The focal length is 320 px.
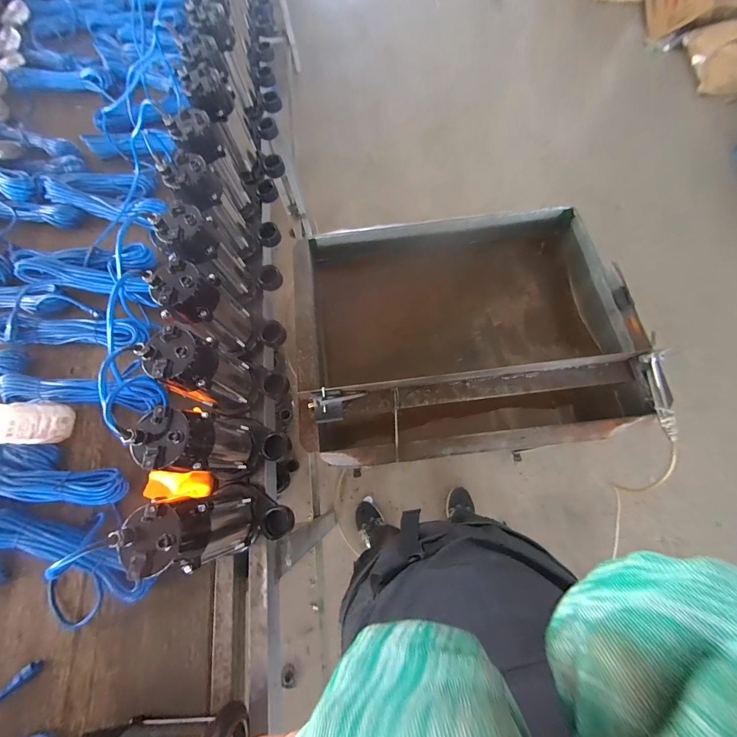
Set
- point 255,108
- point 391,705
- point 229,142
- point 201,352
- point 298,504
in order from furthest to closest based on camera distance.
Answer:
point 298,504
point 255,108
point 229,142
point 201,352
point 391,705

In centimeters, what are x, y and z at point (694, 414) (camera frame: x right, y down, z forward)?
(147.5, 20.9, 146.3)

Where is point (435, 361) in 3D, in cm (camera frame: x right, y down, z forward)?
(19.6, -2.1, 94.4)

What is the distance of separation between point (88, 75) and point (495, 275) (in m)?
1.36

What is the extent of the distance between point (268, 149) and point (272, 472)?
1320mm

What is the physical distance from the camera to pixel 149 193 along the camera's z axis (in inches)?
33.78

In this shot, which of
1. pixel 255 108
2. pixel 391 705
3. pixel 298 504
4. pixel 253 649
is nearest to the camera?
pixel 391 705

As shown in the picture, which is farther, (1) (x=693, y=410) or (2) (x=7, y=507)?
(1) (x=693, y=410)

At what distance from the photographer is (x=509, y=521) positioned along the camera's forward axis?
1328 mm

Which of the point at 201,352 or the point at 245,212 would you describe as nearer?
the point at 201,352

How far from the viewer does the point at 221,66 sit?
2.469 ft

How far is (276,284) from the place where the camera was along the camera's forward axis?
743 mm

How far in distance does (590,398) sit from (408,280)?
553 millimetres

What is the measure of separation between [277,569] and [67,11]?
1.87m

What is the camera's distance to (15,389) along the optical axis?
2.236 feet

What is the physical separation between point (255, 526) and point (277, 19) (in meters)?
2.73

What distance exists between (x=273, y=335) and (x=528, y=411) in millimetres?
672

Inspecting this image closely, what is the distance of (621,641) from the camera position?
100 millimetres

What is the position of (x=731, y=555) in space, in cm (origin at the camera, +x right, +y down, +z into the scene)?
(129.5, 66.8, 115.2)

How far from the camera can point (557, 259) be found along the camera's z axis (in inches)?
36.23

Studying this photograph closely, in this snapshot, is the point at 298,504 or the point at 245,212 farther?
the point at 298,504

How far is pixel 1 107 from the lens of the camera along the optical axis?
968mm

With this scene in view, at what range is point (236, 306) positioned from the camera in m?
0.67
